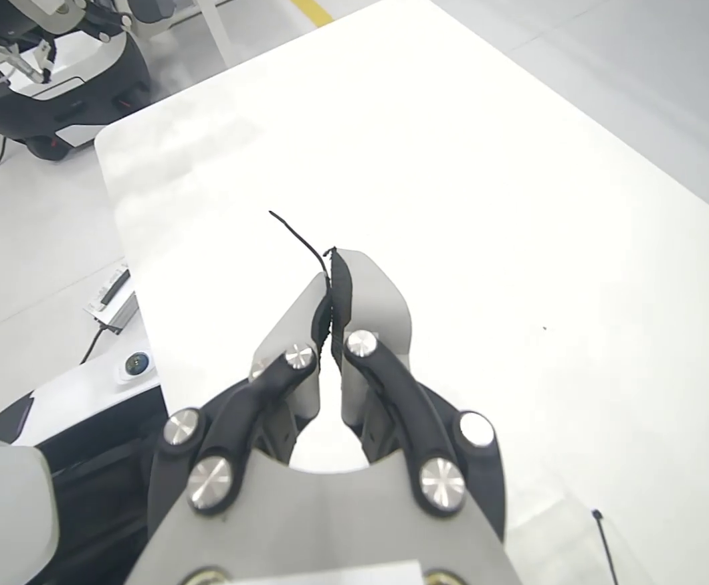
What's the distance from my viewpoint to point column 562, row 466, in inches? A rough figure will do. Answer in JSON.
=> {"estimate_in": 10}
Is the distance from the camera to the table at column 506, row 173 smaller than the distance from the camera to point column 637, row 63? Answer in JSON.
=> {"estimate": true}
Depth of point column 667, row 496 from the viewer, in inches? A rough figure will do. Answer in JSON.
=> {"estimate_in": 10}
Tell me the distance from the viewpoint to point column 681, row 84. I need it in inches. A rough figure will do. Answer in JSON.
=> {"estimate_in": 45}
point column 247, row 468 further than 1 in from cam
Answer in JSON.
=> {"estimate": true}
